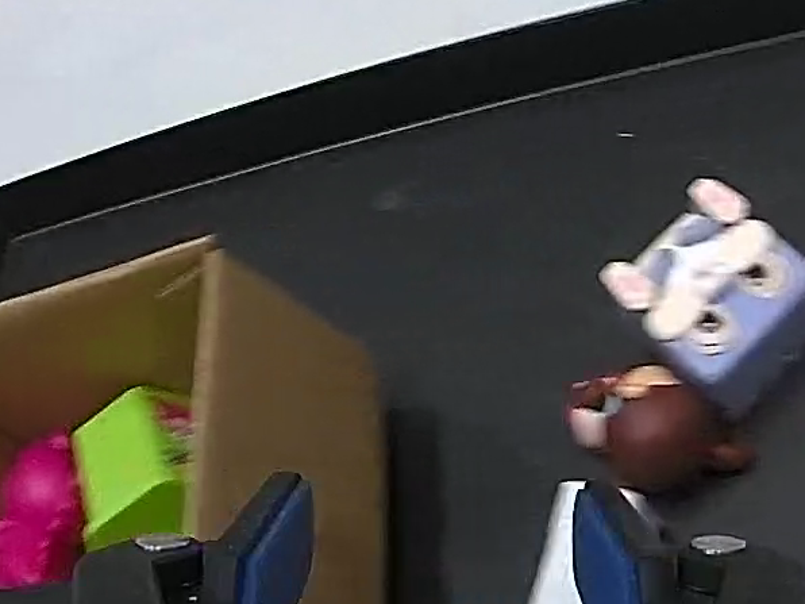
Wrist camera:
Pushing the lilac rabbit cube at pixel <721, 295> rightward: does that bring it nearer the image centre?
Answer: no
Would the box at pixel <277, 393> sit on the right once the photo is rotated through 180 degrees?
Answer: yes
